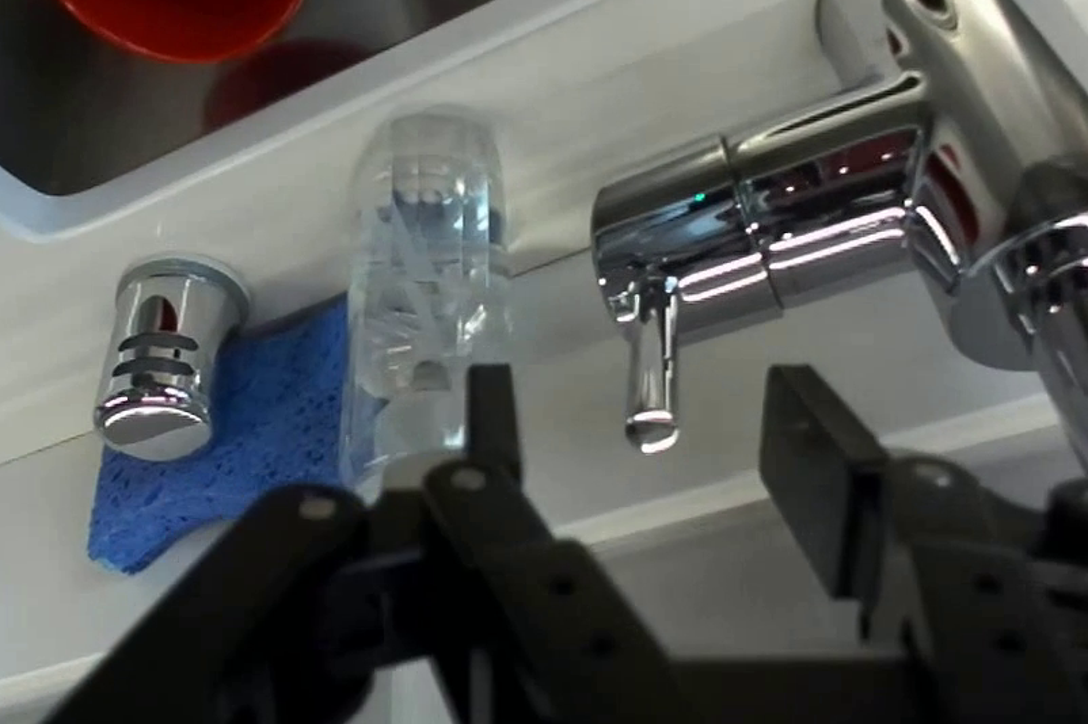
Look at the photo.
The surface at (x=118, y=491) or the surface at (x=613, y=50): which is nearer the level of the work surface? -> surface at (x=613, y=50)
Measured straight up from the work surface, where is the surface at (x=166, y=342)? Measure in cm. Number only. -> 3.3
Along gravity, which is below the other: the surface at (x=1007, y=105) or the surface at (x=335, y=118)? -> surface at (x=335, y=118)
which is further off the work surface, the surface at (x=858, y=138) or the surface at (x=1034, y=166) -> surface at (x=1034, y=166)
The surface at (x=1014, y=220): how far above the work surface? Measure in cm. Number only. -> 9.7
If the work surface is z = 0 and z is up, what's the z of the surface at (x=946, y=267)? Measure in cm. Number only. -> 9.5
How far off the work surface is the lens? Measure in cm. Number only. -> 23.6
